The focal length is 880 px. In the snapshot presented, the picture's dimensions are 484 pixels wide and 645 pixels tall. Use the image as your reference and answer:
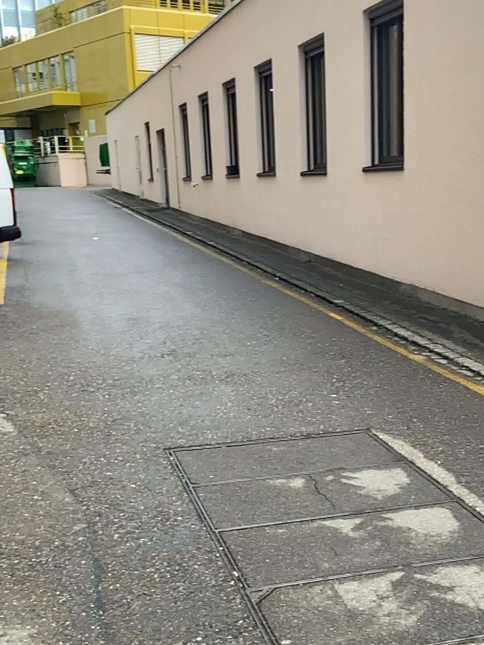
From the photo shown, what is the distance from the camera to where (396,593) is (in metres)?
3.13

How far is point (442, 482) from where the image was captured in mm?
4206

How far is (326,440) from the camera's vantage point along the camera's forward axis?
191 inches

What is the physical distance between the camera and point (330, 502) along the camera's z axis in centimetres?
399

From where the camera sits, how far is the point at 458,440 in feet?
15.8

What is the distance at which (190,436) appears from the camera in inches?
195

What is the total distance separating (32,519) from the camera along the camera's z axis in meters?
3.85

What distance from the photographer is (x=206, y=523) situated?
379 centimetres

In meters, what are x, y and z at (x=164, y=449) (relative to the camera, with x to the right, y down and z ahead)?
(-0.42, 0.69, 4.76)

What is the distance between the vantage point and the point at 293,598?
10.2 feet
